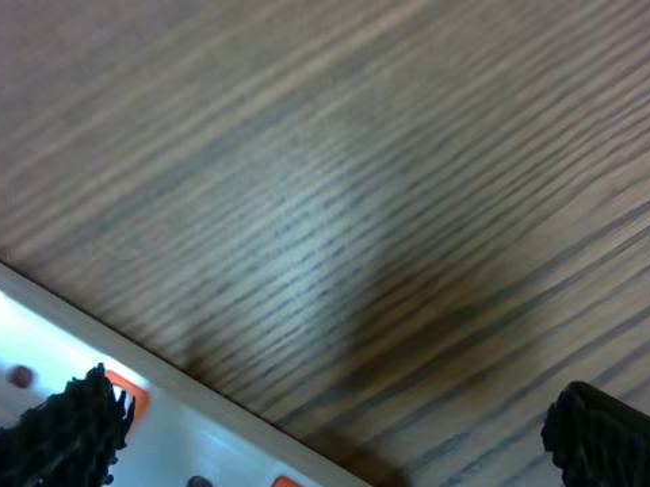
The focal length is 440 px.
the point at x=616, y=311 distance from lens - 5 in
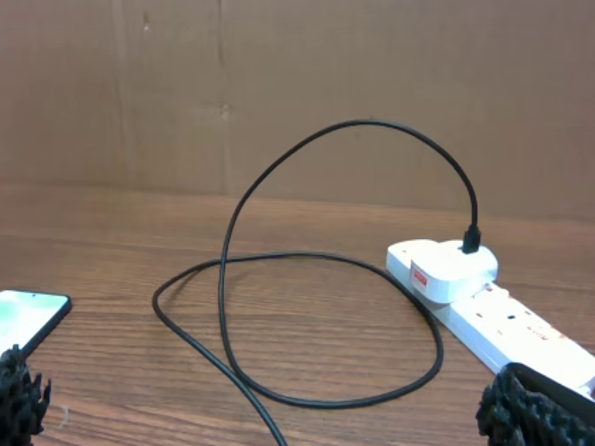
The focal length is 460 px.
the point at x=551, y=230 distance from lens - 23 in
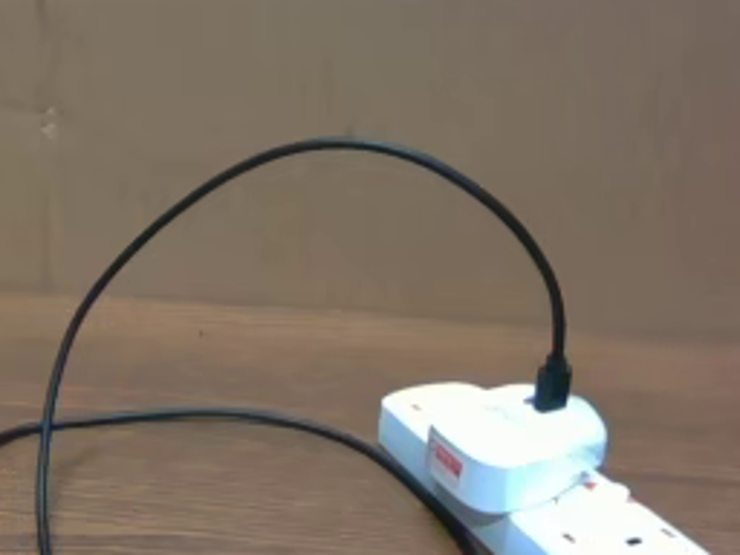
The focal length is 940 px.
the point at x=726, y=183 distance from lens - 24 in
